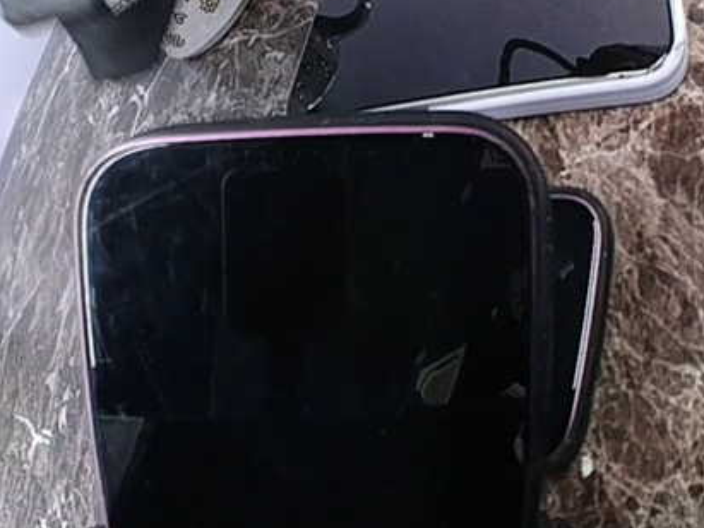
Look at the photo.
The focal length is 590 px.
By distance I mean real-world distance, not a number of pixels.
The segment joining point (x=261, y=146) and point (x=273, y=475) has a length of 0.05 m.
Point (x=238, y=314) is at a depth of 0.09 m.
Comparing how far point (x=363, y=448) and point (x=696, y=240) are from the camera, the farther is point (x=696, y=240).
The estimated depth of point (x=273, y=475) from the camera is 0.09 m.
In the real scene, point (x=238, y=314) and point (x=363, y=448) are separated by 0.03 m, point to point.
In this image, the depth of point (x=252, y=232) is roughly 0.08 m.
